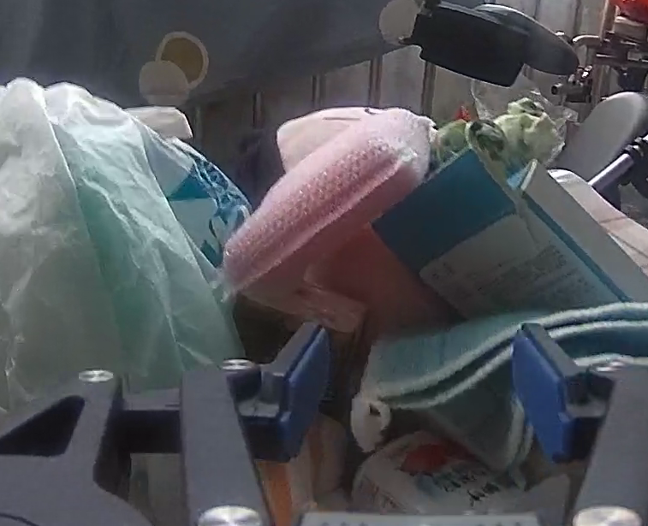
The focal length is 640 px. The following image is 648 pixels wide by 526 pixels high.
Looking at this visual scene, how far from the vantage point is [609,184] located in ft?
2.937

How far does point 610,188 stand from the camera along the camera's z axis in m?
0.901

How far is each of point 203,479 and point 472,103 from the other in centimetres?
162.0

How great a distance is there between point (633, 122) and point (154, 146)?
0.885 metres

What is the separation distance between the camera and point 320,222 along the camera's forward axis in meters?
0.215

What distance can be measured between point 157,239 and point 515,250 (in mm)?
118

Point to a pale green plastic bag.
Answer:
[56, 239]

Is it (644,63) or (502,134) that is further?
(644,63)

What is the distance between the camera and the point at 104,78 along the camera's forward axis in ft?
4.426

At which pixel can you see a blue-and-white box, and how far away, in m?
[501, 239], 0.207 m

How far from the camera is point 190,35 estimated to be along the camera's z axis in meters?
1.360

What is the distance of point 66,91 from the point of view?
240 mm

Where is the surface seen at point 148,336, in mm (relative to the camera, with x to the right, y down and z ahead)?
(-53, 23, 187)

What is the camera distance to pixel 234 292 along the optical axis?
23.1cm

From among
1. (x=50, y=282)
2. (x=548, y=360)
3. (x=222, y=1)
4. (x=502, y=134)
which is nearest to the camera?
(x=548, y=360)

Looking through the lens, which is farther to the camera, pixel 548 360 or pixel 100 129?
pixel 100 129

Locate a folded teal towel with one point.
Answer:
[501,358]

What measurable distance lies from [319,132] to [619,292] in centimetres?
21.5

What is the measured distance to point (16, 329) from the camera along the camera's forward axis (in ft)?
0.575

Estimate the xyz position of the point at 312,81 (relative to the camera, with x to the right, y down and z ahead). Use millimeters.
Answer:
(-33, -451, 1561)
